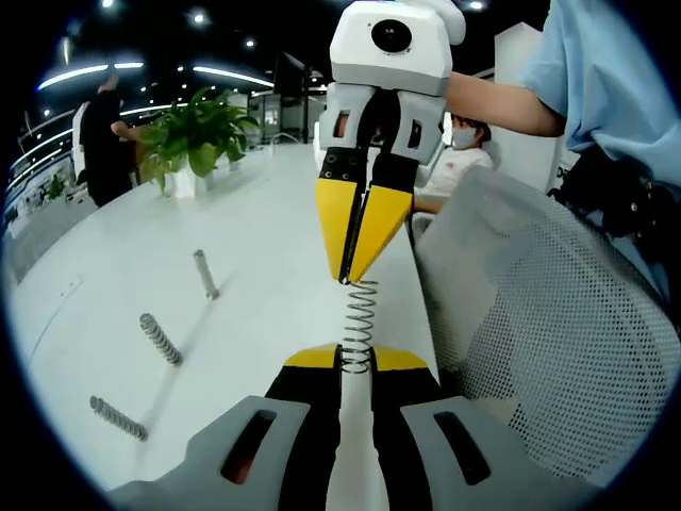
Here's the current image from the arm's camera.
Give me the range from the camera to the point at (284,167).

It's roughly 81.9 cm from the lens.

Which one is more in the foreground, the point at (508,134) or the point at (320,285)?

The point at (320,285).

Out of the point at (264,289) and the point at (517,390), which is closer in?

The point at (517,390) is closest.

distance from camera to the point at (218,380)?

It's about 13.9 cm away.

what depth is the point at (391,228) at

Roughly 11.2 cm.

So how far is the point at (264,289) from the point at (508,134)?

About 177.9 cm, straight-line.

